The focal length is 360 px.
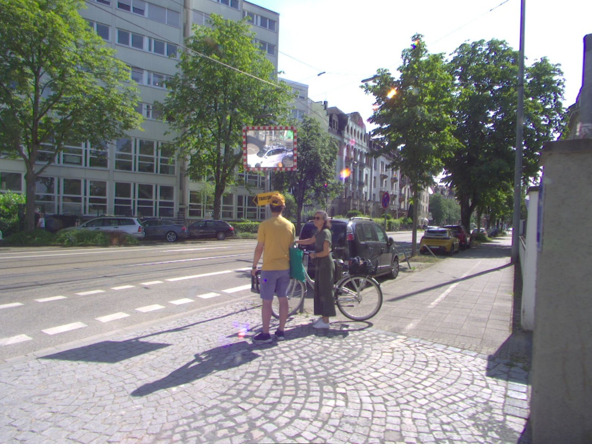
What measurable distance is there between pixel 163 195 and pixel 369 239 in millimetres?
31802

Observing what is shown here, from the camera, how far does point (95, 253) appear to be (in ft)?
46.3

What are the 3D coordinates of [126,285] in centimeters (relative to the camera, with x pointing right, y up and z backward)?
(-371, -134, -790)

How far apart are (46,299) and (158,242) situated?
1527cm

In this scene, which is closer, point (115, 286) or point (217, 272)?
point (115, 286)

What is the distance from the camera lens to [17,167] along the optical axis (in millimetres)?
25530

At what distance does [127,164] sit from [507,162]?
32049 mm

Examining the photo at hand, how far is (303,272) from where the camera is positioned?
449 cm

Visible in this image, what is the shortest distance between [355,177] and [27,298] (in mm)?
62673

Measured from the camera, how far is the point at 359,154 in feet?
221

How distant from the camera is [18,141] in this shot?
16707 mm

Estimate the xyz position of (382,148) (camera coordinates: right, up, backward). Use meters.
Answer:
(3.70, 3.00, -15.67)

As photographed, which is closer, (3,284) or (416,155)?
(3,284)

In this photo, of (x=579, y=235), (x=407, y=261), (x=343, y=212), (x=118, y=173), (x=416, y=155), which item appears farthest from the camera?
(x=343, y=212)

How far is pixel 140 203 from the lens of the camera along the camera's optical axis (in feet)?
104

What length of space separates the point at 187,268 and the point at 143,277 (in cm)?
208

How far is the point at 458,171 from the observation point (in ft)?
87.6

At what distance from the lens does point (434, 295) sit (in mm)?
7752

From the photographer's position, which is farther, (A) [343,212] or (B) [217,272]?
(A) [343,212]

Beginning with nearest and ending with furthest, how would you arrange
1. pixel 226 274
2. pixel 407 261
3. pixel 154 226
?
pixel 226 274 → pixel 407 261 → pixel 154 226

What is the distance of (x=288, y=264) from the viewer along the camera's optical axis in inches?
179

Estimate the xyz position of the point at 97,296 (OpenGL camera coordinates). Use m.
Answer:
(-3.70, -1.34, -6.70)

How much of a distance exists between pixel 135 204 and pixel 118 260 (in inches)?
829
